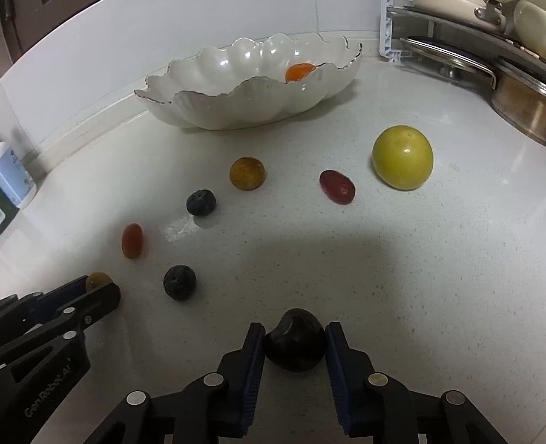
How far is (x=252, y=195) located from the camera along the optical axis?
0.202 m

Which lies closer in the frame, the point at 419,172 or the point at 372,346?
the point at 372,346

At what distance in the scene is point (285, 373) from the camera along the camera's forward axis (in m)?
0.115

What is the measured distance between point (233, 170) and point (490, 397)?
0.748ft

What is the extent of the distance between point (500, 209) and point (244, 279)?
0.212m

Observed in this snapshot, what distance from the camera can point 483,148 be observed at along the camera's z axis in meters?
0.216

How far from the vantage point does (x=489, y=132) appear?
0.240 m

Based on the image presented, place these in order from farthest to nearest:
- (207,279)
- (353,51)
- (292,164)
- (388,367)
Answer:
(353,51) > (292,164) > (207,279) > (388,367)

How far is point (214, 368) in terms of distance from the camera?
121mm

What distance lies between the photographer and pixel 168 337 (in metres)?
0.137

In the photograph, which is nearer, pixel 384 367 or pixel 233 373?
pixel 233 373

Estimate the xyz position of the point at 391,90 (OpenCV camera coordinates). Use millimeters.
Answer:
(165, -199, 322)

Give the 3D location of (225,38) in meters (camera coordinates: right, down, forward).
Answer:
(-0.089, -0.328, 0.378)

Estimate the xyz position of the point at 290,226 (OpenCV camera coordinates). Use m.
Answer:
(0.012, 0.003, 0.176)

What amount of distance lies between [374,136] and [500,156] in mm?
155

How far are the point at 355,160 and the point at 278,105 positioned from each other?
86 millimetres

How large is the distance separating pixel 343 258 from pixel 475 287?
89 mm

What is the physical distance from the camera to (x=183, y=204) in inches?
8.32

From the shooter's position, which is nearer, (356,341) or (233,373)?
(233,373)

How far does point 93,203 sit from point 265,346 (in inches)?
10.13

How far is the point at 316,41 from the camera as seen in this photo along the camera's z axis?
0.336 metres

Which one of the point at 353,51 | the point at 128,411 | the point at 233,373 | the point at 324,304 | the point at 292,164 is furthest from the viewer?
the point at 353,51

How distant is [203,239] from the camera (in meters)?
0.182
